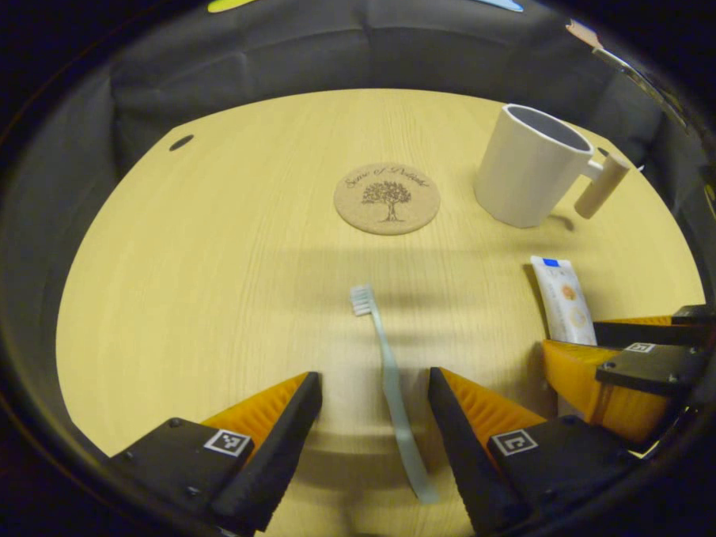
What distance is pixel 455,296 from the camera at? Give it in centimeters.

approximately 17.8 centimeters

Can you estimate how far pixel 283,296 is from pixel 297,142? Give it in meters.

approximately 0.252 meters

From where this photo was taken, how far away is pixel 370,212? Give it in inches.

approximately 8.6 inches

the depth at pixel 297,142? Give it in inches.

approximately 11.9 inches

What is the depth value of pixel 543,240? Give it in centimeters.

approximately 19.7 centimeters

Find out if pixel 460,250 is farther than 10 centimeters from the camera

yep

